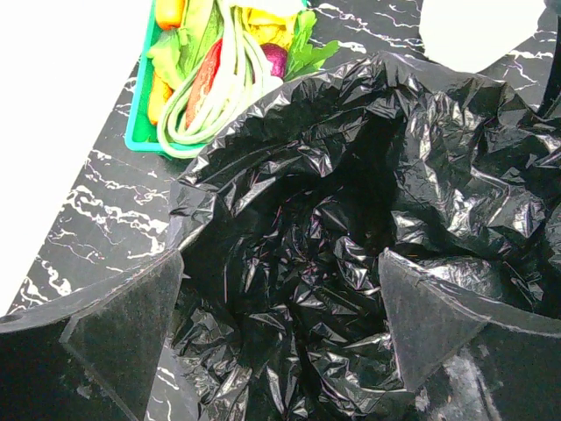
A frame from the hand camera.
The image puts the surface at (221, 372) at a depth of 18cm.
Seen from the camera, the surface at (416, 308) lies at a depth of 11cm.
The surface at (355, 315) appears at a camera distance of 28cm.
From the viewpoint of this photo, the surface at (371, 31) is 52cm away.
The depth of the surface at (476, 349) is 8cm.
In camera coordinates, the surface at (365, 260) has a depth of 26cm.
The depth at the surface at (245, 401) is 19cm.
